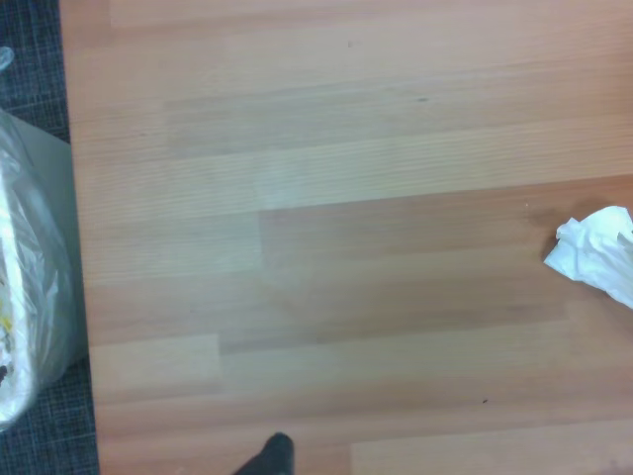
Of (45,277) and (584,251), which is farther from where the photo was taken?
(45,277)

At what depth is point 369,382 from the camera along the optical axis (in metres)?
0.418

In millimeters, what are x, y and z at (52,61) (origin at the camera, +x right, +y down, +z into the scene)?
(-488, -321, 1074)

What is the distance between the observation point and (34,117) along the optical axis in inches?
41.84

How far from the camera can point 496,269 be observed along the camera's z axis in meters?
0.421

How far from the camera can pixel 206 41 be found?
41.9cm

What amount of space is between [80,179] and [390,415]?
27.2cm

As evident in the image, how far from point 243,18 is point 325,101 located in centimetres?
8.2

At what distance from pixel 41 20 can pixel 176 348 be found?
912 mm

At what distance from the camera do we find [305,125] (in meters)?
0.421

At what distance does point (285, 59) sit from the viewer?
42.1 cm

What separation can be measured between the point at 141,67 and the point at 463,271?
10.53 inches

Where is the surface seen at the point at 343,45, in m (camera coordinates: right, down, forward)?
(0.013, -0.139, 0.422)

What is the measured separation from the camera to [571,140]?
1.383 ft

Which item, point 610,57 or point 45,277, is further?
point 45,277

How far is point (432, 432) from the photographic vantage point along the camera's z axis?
418 mm

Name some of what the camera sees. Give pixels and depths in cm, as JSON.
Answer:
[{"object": "tissue", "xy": [597, 254], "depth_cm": 40.5}]
